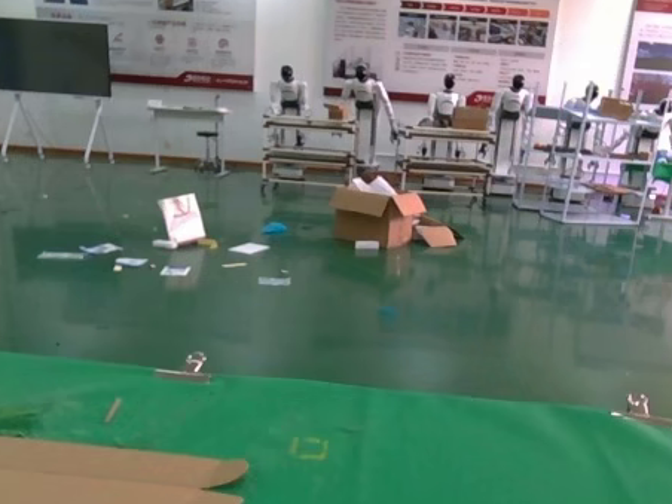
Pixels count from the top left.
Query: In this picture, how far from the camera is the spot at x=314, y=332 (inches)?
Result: Depth: 115.3 inches.
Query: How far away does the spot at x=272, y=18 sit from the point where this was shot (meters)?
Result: 7.202 meters, roughly.
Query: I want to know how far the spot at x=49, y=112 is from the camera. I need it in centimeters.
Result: That's 761.2 centimeters.
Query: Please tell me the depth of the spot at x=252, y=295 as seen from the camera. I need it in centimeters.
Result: Depth: 337.9 centimeters.
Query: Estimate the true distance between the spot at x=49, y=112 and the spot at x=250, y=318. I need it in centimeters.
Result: Estimated: 590.4 centimeters.
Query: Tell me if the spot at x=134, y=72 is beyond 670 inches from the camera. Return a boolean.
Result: False
